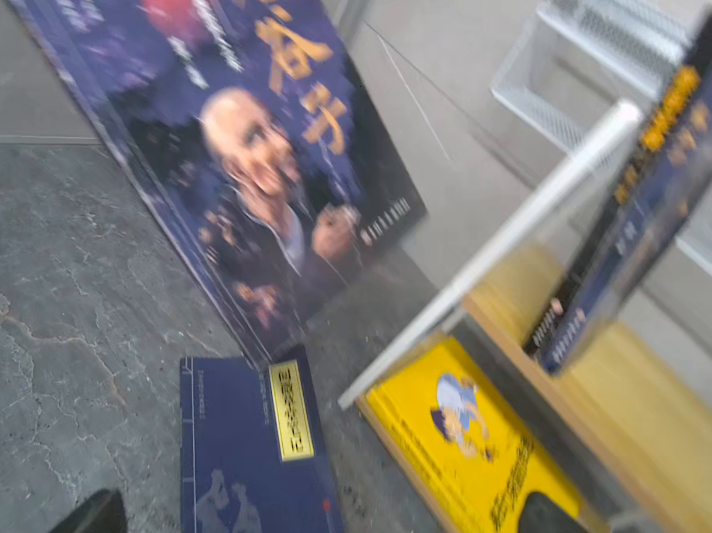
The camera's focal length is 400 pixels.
### I need the navy book @ 261,521 lined up with the gripper without moving the gripper. Should I move it left or right, as it appears in the image?
Right

### State whether the gripper appears to the left or right of the yellow book @ 469,449 in the photo.
Left

